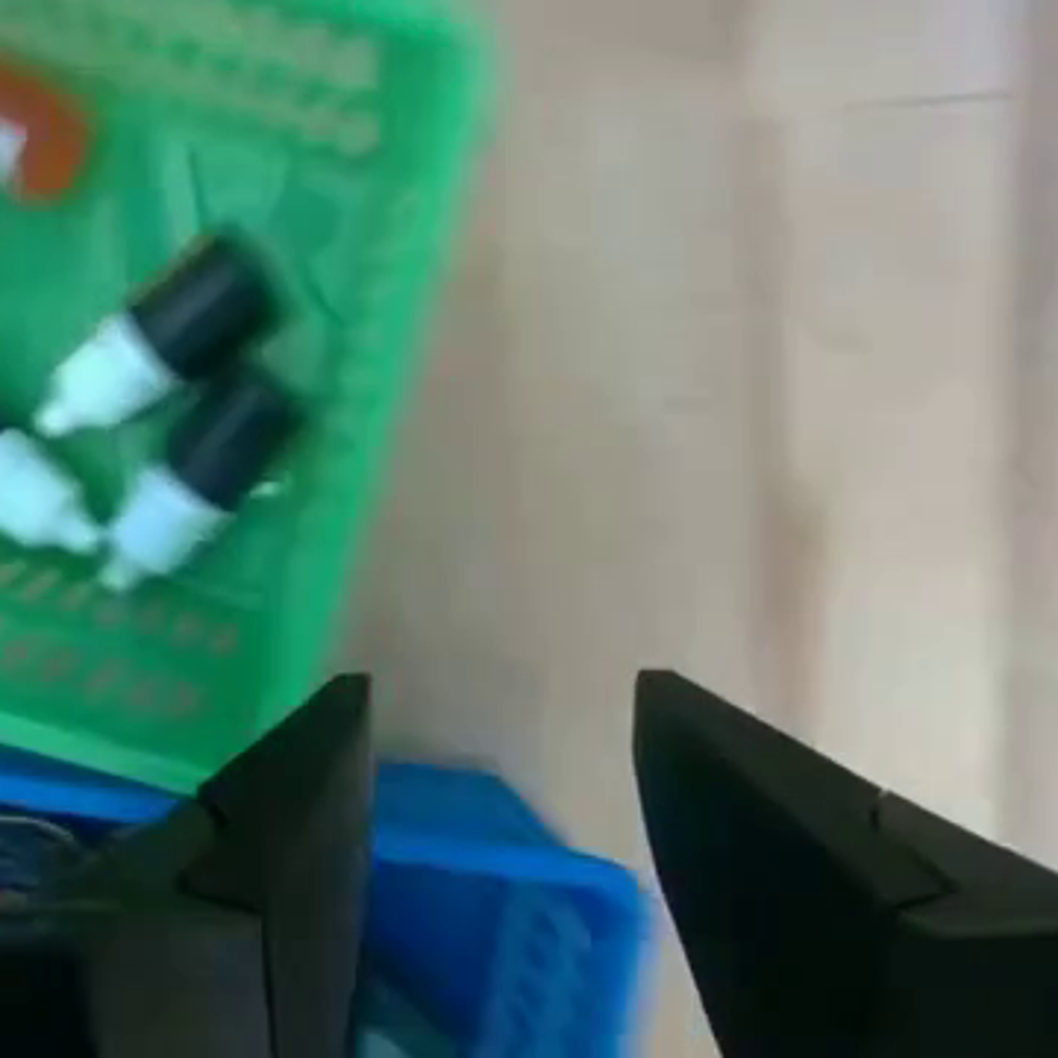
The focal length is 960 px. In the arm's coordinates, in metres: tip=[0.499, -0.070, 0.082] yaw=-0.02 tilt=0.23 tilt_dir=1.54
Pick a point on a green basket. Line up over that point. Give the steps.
Green basket: pixel (289, 113)
Spot straight below the gripper: (462, 587)
Offset right in the picture ≈ -0.031 m
Offset up in the picture ≈ 0.086 m
Picture right, in the arm's axes = (cos(yaw), sin(yaw)) = (cos(-0.02), sin(-0.02)) = (1.000, -0.020)
Picture up, in the arm's axes = (-sin(yaw), cos(yaw)) = (0.020, 1.000)
Move = offset right * picture right + offset up * picture up = -0.031 * (1.000, -0.020) + 0.086 * (0.020, 1.000) = (-0.029, 0.087) m
Goal = tip + move = (0.499, -0.070) + (-0.029, 0.087) = (0.470, 0.017) m
Distance to move = sqrt((-0.029)^2 + 0.087^2) = 0.092 m
Lined up already (within 0.02 m)? 0.092 >= 0.02, so no
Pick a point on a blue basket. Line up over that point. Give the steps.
Blue basket: pixel (509, 921)
Spot straight below the gripper: (462, 587)
Offset right in the picture ≈ 0.009 m
Offset up in the picture ≈ -0.066 m
Picture right, in the arm's axes = (cos(yaw), sin(yaw)) = (cos(-0.02), sin(-0.02)) = (1.000, -0.020)
Picture up, in the arm's axes = (-sin(yaw), cos(yaw)) = (0.020, 1.000)
Move = offset right * picture right + offset up * picture up = 0.009 * (1.000, -0.020) + (-0.066) * (0.020, 1.000) = (0.008, -0.066) m
Goal = tip + move = (0.499, -0.070) + (0.008, -0.066) = (0.507, -0.136) m
Distance to move = sqrt(0.008^2 + (-0.066)^2) = 0.066 m
Lined up already (within 0.02 m)? 0.066 >= 0.02, so no
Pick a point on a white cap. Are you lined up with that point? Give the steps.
White cap: pixel (113, 380)
Spot straight below the gripper: (462, 587)
Offset right in the picture ≈ -0.062 m
Offset up in the picture ≈ 0.040 m
Picture right, in the arm's axes = (cos(yaw), sin(yaw)) = (cos(-0.02), sin(-0.02)) = (1.000, -0.020)
Picture up, in the arm's axes = (-sin(yaw), cos(yaw)) = (0.020, 1.000)
Move = offset right * picture right + offset up * picture up = -0.062 * (1.000, -0.020) + 0.040 * (0.020, 1.000) = (-0.061, 0.041) m
Goal = tip + move = (0.499, -0.070) + (-0.061, 0.041) = (0.438, -0.029) m
Distance to move = sqrt((-0.061)^2 + 0.041^2) = 0.073 m
Lined up (within 0.02 m)? 0.073 >= 0.02, so no
